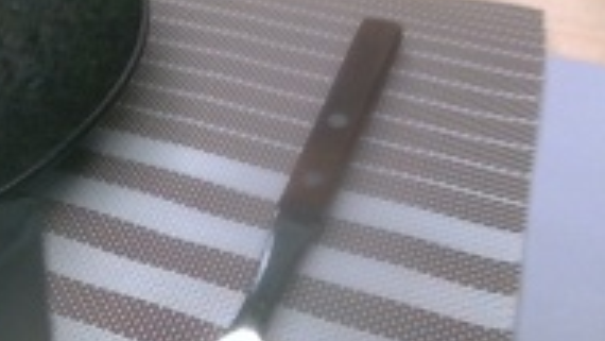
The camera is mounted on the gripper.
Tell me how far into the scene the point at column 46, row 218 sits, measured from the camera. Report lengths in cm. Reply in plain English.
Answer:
It's 19.0 cm away.
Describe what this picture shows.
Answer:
A metal utensil with a brown riveted handle lies on a striped woven placemat, with a dark rounded object at the left edge.
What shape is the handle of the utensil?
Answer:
Long, straight and narrow
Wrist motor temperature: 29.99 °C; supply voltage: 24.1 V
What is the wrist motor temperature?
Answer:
The wrist motor temperature is 29.99 °C.
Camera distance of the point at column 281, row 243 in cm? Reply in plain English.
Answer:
The camera is 18.6 cm from the point at column 281, row 243.
